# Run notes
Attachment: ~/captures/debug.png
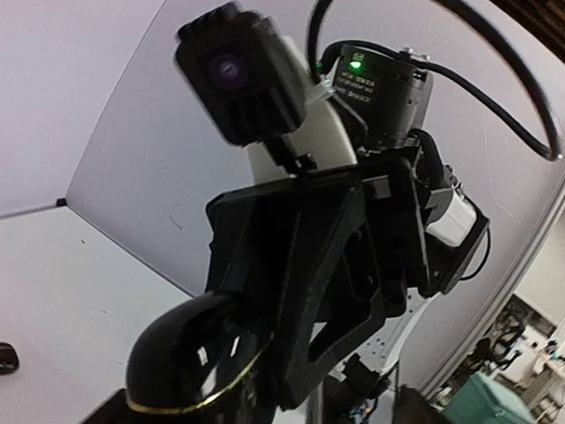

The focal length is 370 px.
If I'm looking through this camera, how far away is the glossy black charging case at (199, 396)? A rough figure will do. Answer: 0.07 m
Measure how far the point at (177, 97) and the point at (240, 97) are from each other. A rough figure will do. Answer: 0.70 m
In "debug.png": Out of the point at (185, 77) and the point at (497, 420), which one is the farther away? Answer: The point at (497, 420)
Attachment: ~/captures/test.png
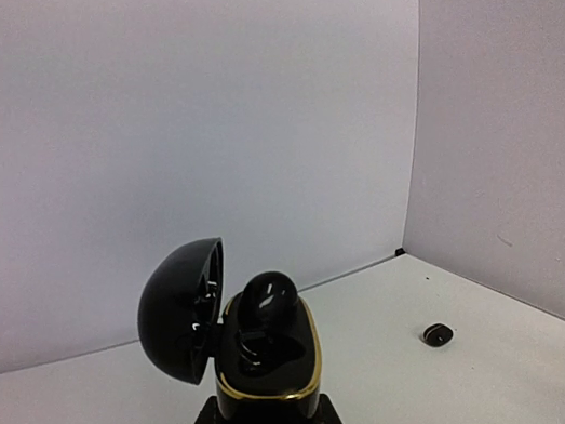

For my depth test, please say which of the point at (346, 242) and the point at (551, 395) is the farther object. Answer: The point at (346, 242)
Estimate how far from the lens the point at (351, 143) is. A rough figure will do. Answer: 0.80 m
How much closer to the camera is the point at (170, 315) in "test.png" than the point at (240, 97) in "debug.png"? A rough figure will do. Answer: 0.06 m
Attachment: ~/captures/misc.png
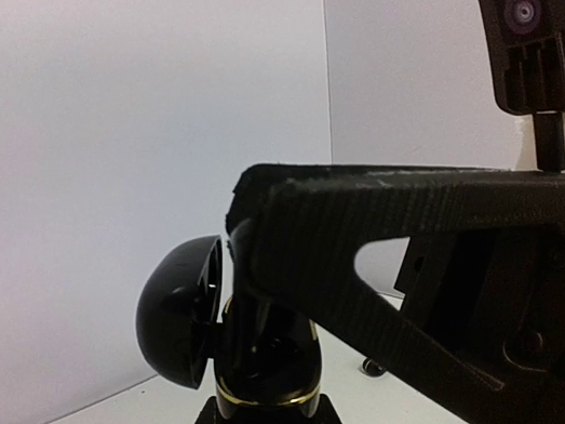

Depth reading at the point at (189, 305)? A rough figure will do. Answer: 0.07 m
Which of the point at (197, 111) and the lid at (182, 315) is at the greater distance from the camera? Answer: The point at (197, 111)
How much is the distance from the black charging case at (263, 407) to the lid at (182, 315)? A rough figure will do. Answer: 0.03 m
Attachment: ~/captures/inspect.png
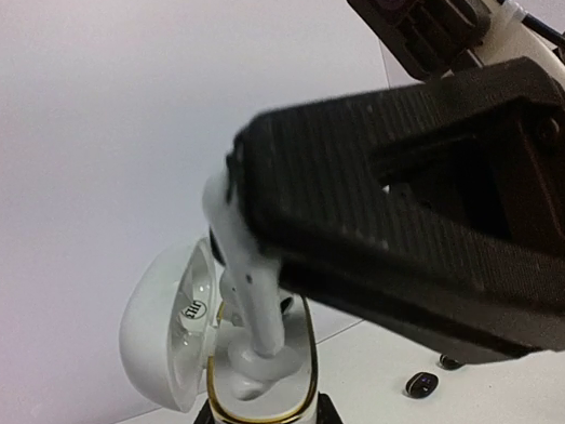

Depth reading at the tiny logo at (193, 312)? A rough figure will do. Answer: 0.09 m
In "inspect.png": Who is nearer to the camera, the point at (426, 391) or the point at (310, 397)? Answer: The point at (310, 397)
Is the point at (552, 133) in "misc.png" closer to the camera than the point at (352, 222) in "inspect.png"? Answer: No
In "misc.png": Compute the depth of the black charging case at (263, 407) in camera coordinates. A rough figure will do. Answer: 0.07 m
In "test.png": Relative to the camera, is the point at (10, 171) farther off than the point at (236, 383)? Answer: Yes
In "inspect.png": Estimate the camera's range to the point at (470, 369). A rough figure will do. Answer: 0.54 m
